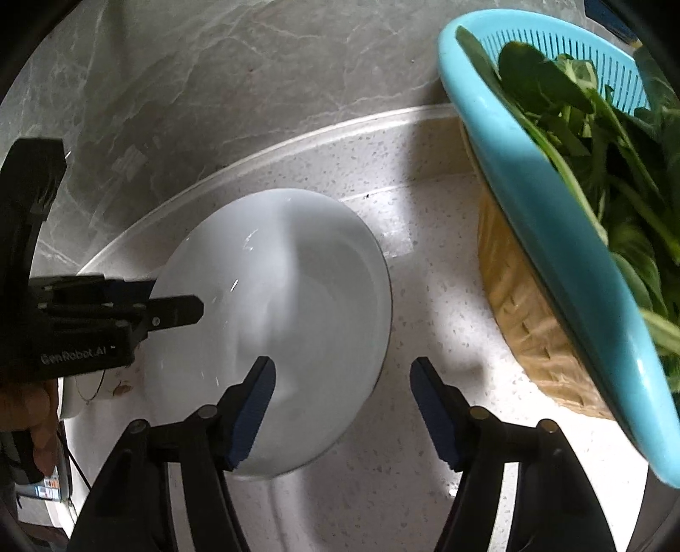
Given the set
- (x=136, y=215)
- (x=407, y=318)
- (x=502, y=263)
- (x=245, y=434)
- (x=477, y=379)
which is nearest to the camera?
(x=245, y=434)

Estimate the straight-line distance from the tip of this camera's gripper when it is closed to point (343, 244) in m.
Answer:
0.07

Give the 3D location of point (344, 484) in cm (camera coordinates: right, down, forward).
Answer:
(0.2, 11.7, 12.9)

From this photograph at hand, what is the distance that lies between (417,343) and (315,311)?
68 millimetres

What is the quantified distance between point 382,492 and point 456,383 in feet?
0.26

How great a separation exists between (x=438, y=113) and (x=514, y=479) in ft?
0.81

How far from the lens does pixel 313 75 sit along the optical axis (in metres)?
0.12

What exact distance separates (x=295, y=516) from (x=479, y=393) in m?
0.14

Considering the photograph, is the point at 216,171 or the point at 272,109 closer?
the point at 272,109

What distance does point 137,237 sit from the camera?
0.20 meters

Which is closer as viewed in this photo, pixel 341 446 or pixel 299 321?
pixel 341 446

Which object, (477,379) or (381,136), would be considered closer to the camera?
(477,379)

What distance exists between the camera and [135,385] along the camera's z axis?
17.0 centimetres

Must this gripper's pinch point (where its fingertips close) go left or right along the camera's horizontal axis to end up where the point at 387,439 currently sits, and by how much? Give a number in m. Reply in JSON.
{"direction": "right", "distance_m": 0.026}

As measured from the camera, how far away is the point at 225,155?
168 millimetres

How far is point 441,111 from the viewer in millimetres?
144

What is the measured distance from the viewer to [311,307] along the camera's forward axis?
171 mm

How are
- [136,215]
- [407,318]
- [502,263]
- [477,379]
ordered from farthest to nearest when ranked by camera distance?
[136,215] → [407,318] → [477,379] → [502,263]

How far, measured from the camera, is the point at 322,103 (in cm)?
14.4

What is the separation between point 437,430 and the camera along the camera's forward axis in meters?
0.08

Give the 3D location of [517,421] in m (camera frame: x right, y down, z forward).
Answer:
(0.106, 0.076, 0.116)

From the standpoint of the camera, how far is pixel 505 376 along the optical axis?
0.422ft

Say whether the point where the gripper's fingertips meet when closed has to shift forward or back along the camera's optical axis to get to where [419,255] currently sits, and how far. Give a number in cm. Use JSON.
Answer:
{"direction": "forward", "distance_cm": 4.2}

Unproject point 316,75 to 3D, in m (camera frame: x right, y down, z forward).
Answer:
(-0.016, -0.140, 0.122)

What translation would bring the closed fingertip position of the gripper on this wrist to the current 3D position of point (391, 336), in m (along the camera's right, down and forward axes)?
(0.030, -0.011, 0.029)

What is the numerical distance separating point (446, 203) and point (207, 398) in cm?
22.0

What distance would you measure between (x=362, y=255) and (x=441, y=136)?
0.12 meters
